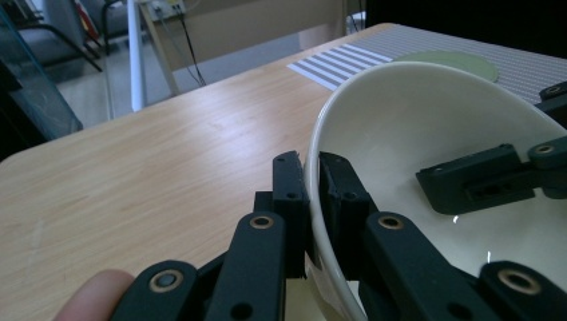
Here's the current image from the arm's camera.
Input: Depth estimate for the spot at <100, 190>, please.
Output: I'd estimate 353 mm.
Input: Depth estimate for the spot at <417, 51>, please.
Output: I'd estimate 532 mm.
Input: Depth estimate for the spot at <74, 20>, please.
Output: I'd estimate 2803 mm.
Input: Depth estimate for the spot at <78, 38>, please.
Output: I'd estimate 2846 mm.
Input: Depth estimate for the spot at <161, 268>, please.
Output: I'd estimate 60 mm.
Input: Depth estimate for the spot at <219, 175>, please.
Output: I'd estimate 343 mm.
